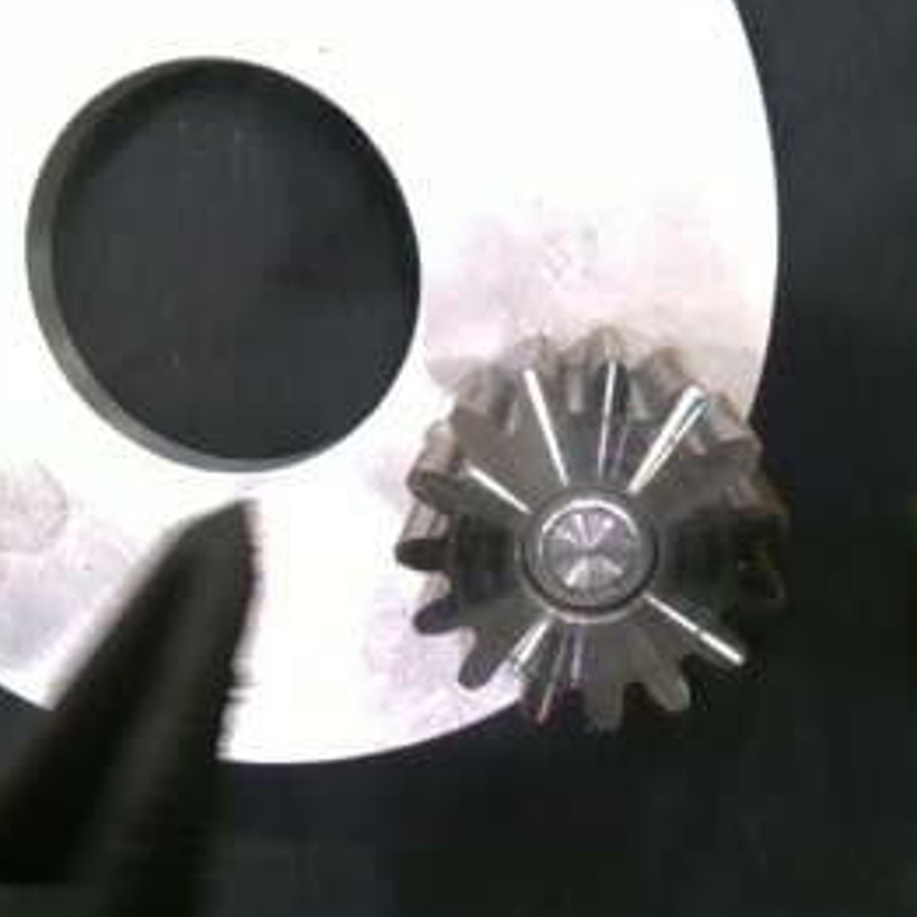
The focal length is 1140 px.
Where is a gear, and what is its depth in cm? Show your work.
Pixel: (593, 526)
Opposite edges: (467, 629), (738, 413)
Apparent span = √((738 - 467)² + (629 - 413)²) = 347 px
Actual span ≈ 3.5 cm
Depth = focal length × actual span / apparent span = 1140 × 3.5 / 347 = 11.5 cm
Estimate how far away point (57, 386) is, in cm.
15.0
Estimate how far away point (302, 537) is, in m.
0.15
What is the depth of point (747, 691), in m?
0.16
